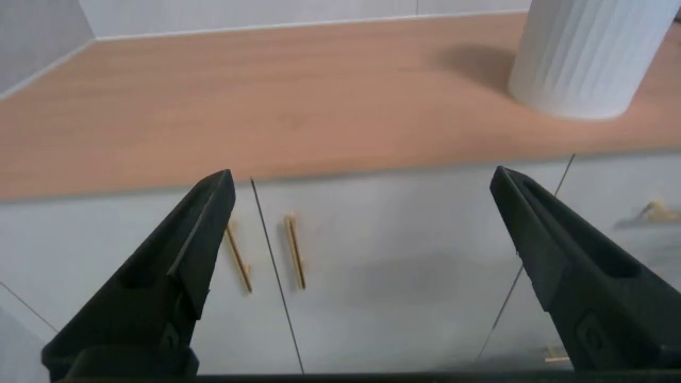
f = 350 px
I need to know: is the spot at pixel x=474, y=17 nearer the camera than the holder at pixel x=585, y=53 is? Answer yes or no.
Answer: No
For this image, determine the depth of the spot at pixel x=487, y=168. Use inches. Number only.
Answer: 15.7
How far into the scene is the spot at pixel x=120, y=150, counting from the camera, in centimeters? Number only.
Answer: 40.5
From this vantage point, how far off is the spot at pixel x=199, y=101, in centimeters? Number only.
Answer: 50.2
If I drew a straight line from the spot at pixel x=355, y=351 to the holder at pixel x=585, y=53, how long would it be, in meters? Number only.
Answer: 0.672
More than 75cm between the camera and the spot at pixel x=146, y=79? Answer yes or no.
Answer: No
